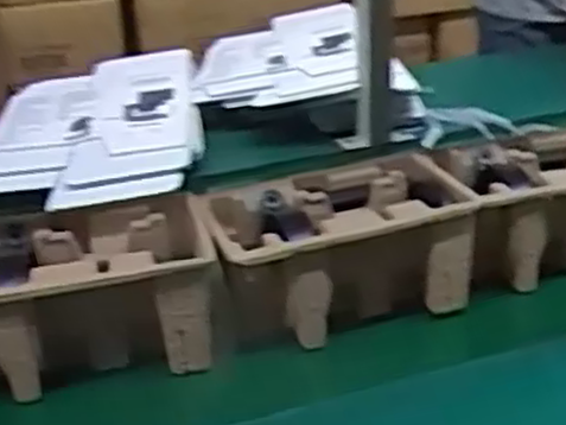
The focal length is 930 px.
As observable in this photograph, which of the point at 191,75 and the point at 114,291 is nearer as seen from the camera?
the point at 114,291

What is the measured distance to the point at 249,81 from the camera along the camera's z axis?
54.23 inches

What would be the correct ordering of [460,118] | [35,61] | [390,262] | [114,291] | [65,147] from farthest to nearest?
[35,61], [460,118], [65,147], [390,262], [114,291]

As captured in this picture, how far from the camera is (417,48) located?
8.860 ft

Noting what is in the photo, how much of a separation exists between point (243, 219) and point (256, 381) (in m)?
0.150

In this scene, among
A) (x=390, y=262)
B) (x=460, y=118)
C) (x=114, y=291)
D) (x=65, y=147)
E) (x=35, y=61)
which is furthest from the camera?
(x=35, y=61)

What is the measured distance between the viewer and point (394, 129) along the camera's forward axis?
1289mm

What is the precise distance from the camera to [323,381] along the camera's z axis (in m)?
0.758

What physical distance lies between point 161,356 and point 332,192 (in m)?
0.216

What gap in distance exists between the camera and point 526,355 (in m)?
0.766

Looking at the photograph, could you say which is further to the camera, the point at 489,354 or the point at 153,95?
the point at 153,95

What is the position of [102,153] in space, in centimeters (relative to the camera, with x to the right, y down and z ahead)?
(-22.7, -7.4, 118.4)

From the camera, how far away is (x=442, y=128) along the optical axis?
1.288 metres

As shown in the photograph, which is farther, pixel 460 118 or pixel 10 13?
pixel 10 13

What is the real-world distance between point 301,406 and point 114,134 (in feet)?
1.972

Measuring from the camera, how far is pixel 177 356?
0.778 meters

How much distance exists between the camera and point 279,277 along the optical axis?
0.756 metres

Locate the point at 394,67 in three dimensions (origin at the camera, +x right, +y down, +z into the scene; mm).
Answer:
(159, -208, 1324)

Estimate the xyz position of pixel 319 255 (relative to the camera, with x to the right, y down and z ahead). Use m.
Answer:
(0.030, 0.035, 0.762)

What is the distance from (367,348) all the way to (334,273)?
0.239 feet

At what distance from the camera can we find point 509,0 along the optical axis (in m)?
1.855

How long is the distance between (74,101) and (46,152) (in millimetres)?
163

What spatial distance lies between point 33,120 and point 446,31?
5.080 feet
